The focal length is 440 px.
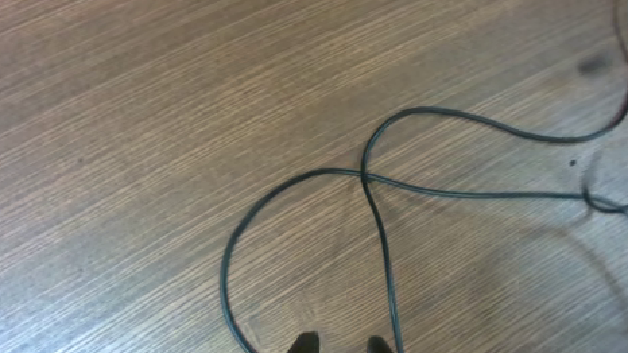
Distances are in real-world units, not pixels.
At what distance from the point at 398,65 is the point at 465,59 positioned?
0.166 feet

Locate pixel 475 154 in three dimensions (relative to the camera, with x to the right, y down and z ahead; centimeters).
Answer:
(11.2, -1.5, 29.5)

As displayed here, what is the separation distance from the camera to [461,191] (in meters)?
0.288

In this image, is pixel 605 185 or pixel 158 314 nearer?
pixel 158 314

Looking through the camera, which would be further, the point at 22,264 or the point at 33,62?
the point at 33,62

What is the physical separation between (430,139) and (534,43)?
115 mm

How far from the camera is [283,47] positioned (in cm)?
31.6

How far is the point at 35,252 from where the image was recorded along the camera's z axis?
0.274 m

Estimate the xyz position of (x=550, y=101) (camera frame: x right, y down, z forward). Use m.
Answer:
(0.172, -0.054, 0.307)

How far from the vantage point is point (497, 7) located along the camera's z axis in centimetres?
32.8

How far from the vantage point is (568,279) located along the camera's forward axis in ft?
0.891

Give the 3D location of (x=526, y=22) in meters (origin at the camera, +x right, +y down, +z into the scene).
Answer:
(0.161, -0.117, 0.325)

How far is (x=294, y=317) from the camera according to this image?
0.867 feet

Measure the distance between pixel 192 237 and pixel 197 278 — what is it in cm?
2.5

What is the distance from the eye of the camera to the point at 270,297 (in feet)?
0.878

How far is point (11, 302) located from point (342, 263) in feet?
0.650

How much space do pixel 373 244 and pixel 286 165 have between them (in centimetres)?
7.7

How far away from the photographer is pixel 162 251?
0.275 metres

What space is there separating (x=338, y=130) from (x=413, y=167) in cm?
5.6

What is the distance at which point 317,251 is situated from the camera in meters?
0.276
